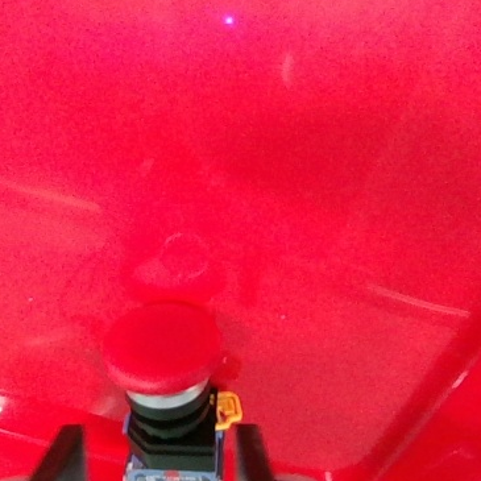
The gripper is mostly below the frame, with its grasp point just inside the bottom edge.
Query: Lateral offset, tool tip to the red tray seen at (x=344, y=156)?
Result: right by 5.3 cm
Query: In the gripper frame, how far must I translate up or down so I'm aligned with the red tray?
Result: up by 9.9 cm
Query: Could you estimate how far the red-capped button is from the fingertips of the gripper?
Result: 4.1 cm
